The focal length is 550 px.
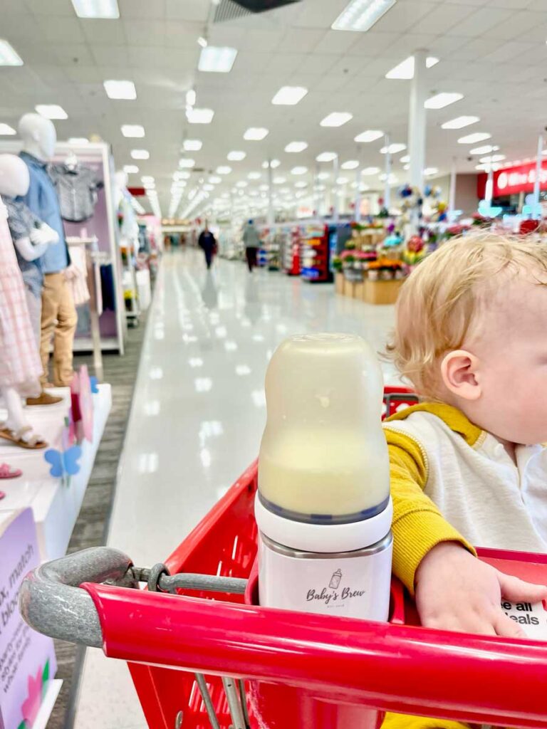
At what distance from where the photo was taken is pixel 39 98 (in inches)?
424

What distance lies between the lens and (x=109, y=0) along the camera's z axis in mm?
6809

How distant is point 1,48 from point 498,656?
33.4 feet

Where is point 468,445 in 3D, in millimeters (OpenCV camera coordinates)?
(303, 126, 851)

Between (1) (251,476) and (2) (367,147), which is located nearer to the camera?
(1) (251,476)

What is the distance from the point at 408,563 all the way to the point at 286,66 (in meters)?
10.2

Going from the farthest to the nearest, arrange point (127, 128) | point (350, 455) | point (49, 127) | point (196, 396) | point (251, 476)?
point (127, 128) → point (196, 396) → point (49, 127) → point (251, 476) → point (350, 455)

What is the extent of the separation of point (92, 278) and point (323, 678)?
4465 millimetres

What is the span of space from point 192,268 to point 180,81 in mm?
12957

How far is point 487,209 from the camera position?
15297mm

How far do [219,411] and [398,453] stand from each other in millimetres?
3116

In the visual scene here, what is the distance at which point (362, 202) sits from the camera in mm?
21641

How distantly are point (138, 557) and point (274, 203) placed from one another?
3570cm

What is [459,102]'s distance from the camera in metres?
11.9

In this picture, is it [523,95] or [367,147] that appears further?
[367,147]

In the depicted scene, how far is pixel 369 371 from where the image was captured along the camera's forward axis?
51 centimetres

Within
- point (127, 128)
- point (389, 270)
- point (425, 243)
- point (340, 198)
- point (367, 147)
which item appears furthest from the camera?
point (340, 198)

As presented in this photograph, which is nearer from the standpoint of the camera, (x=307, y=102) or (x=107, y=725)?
(x=107, y=725)

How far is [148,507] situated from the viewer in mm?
2488

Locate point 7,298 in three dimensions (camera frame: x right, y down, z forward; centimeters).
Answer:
(-98, -24, 200)

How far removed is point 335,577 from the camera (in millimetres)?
469

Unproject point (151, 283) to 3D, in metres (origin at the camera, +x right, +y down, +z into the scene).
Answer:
(-3.46, -2.29, 15.48)

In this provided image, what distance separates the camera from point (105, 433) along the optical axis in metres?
3.47
